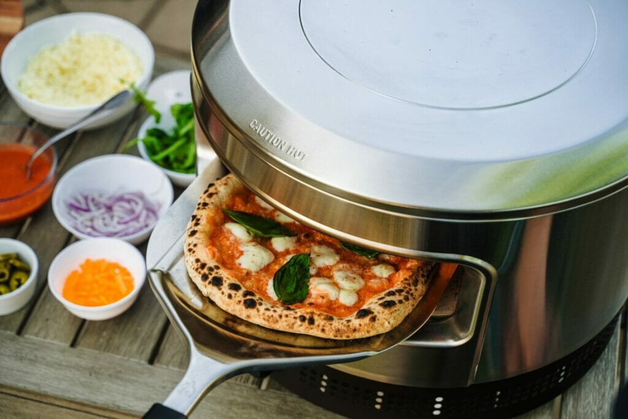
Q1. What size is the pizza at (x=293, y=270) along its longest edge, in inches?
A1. ~9.3 in

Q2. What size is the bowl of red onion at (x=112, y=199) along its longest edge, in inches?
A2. ~5.9 in

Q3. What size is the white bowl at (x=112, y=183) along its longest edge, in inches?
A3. ~5.9 in

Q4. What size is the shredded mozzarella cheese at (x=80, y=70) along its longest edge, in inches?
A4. ~6.6 in

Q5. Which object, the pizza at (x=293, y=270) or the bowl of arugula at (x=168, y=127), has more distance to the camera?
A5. the bowl of arugula

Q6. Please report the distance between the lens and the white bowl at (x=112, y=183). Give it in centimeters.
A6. ~151.3 cm

